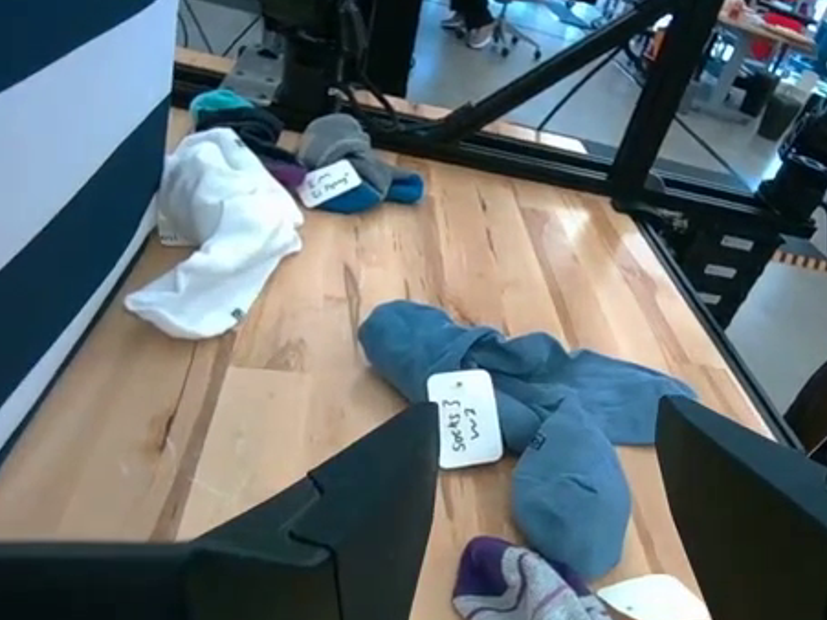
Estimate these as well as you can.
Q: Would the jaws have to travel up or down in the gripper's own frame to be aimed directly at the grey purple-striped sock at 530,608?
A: down
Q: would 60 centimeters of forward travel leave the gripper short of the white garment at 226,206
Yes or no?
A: no
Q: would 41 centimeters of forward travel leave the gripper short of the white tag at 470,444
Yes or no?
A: no
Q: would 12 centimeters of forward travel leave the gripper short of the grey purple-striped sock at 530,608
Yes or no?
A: no
